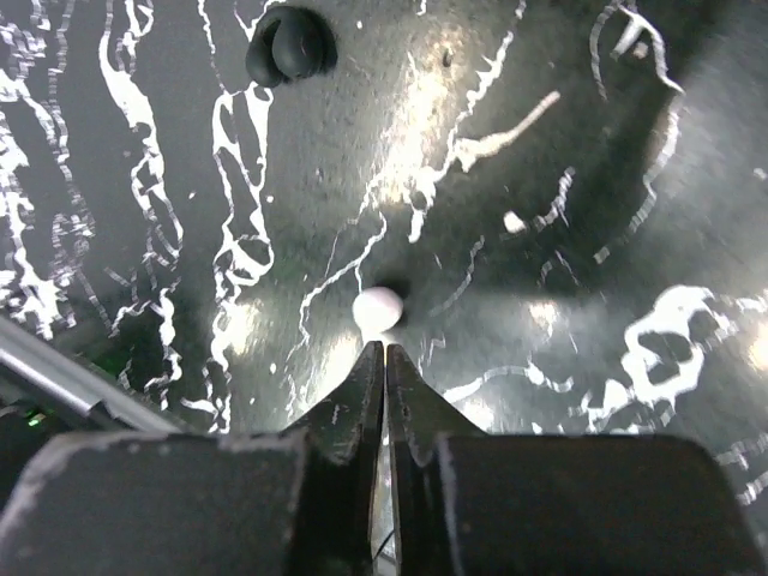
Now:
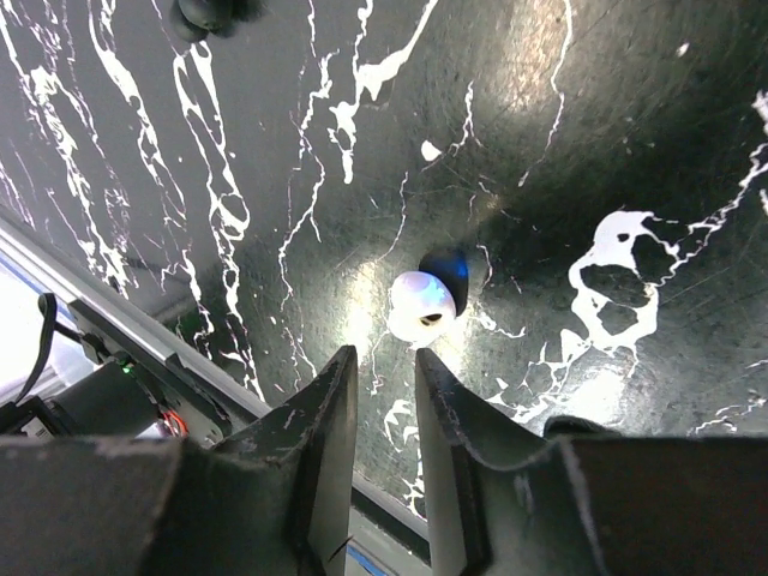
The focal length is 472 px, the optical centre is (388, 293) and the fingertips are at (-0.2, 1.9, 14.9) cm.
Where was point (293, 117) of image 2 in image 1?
[362, 172]
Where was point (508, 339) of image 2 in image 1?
[553, 389]
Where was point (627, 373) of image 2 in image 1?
[663, 423]
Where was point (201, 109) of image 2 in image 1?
[240, 149]
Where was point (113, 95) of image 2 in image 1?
[110, 117]
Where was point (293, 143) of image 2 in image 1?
[355, 197]
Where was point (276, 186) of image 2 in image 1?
[320, 235]
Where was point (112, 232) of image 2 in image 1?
[52, 262]
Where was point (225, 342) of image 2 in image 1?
[192, 390]
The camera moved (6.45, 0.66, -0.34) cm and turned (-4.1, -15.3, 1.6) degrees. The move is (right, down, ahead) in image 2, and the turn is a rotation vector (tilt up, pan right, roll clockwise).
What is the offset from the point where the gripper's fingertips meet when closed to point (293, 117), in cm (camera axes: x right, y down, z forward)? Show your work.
Match in image 1: (362, 172)
Lens distortion: small
Without the rotation = (362, 172) rotated by (4.1, 15.3, -1.6) degrees = (486, 131)
Parallax in x = 486 - 293 = 193 px
Pixels from centre = 486 - 388 = 98 px
Depth = (focal length × move right - pixels from centre × move ahead) / parallax = (472 × 6.45 - 98 × (-0.34)) / 193 = (3044.4 - (-33.32)) / 193 = 3077.72 / 193 = 15.9 cm
Right of the camera = (x - centre x) × depth / focal length = (293 - 388) × 15.9 / 472 = -3.2 cm
Down from the camera = (y - centre y) × depth / focal length = (117 - 293) × 15.9 / 472 = -5.9 cm
Offset = (right, down, depth) - fingertips = (-3.2, -5.9, 15.9) - (-0.2, 1.9, 14.9) = (-3.0, -7.8, 1.0) cm
Between the fingers? no
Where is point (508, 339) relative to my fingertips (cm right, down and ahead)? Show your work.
Match in image 1: (553, 389)
Lens distortion: small
Without the rotation = (553, 389) rotated by (4.1, 15.3, -1.6) degrees = (713, 358)
Parallax in x = 713 - 508 = 205 px
Pixels from centre = 713 - 388 = 325 px
Depth = (focal length × move right - pixels from centre × move ahead) / parallax = (472 × 6.45 - 325 × (-0.34)) / 205 = (3044.4 - (-110.5)) / 205 = 3154.9 / 205 = 15.4 cm
Right of the camera = (x - centre x) × depth / focal length = (508 - 388) × 15.4 / 472 = 3.9 cm
Down from the camera = (y - centre y) × depth / focal length = (339 - 293) × 15.4 / 472 = 1.5 cm
Offset = (right, down, depth) - fingertips = (3.9, 1.5, 15.4) - (-0.2, 1.9, 14.9) = (4.1, -0.4, 0.5) cm
Between the fingers? maybe
